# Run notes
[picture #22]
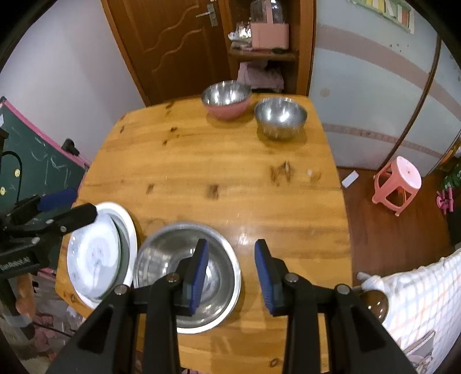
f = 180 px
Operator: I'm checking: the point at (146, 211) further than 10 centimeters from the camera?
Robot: yes
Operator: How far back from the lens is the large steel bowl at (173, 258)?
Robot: The large steel bowl at (173, 258) sits about 25.4 centimeters away.
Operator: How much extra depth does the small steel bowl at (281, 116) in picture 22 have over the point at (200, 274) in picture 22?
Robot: About 25.4 centimeters further away.
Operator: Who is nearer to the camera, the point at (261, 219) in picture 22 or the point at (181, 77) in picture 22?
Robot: The point at (261, 219) in picture 22 is closer to the camera.
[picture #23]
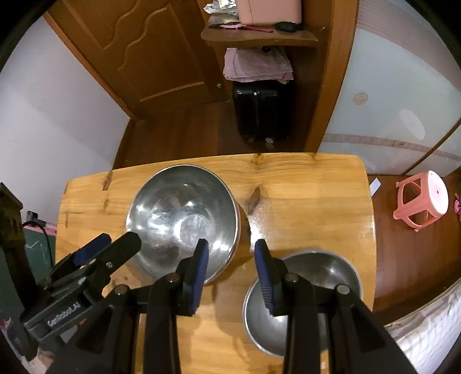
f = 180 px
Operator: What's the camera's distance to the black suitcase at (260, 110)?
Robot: Its depth is about 71.2 centimeters.
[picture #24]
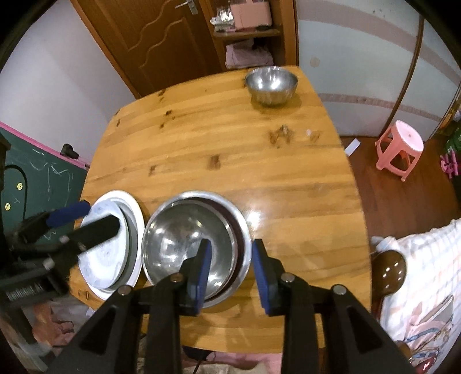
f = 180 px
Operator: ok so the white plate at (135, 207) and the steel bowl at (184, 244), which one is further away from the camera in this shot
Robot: My answer is the white plate.
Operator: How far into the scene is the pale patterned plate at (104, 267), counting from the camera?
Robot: I'd estimate 26.2 centimeters.
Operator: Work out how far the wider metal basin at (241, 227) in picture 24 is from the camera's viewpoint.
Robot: It's about 20.2 centimeters away.
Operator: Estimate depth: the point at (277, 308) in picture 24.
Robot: Looks like 6.3 centimeters.
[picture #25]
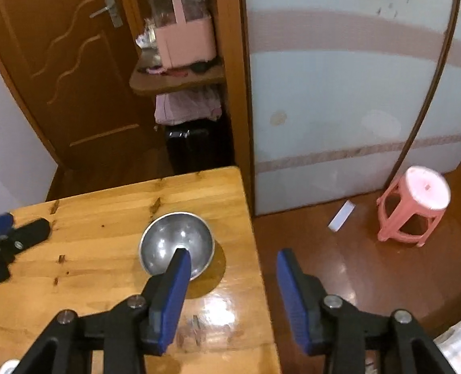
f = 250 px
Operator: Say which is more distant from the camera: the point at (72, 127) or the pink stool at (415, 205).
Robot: That's the point at (72, 127).
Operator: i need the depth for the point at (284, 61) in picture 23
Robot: Roughly 53.9 centimeters from the viewpoint.
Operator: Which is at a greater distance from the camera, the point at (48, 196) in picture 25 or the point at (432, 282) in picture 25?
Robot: The point at (48, 196) in picture 25 is farther.
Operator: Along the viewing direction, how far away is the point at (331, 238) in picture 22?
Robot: Estimated at 24.6 centimeters.
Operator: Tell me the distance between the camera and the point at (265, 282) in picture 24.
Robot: It's about 7.5 centimeters away.
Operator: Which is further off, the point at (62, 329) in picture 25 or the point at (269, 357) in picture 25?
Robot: That's the point at (269, 357) in picture 25.
